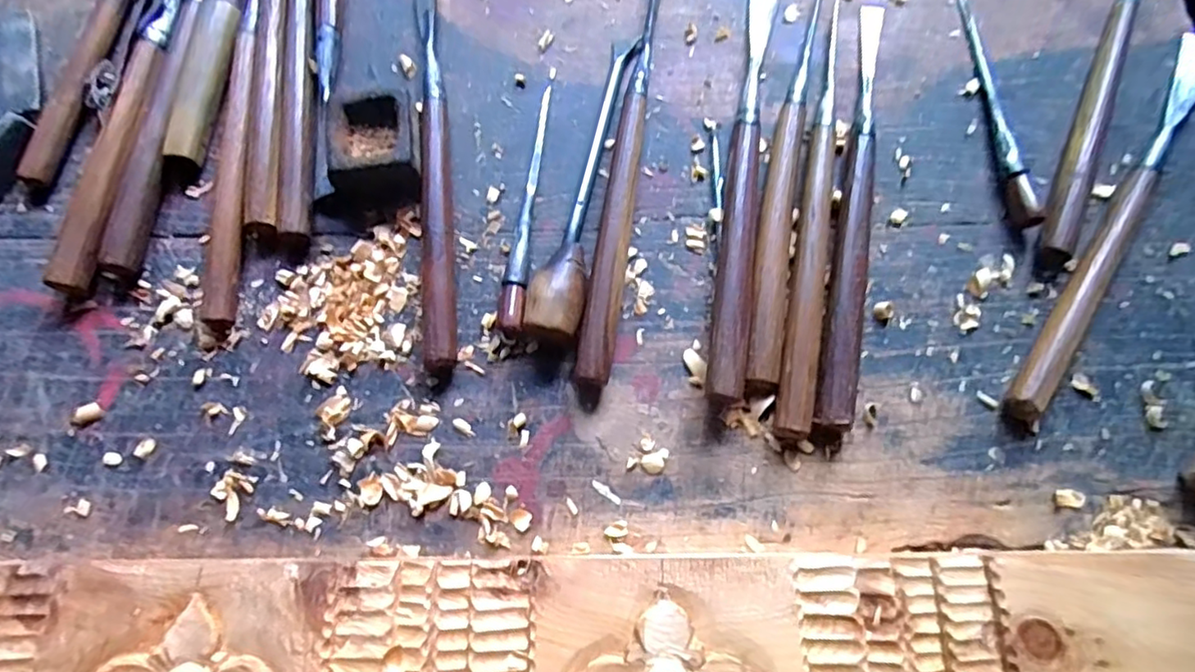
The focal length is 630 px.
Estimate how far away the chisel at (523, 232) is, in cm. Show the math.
Edge pixels: (548, 83), (505, 335)
Actual size ≈ 13.8 cm
Size in pixels = √((548 - 505)² + (335 - 83)²) = 256 px
Distance = focal length × actual size / size in pixels = 630 × 13.8 / 256 = 34.0 cm
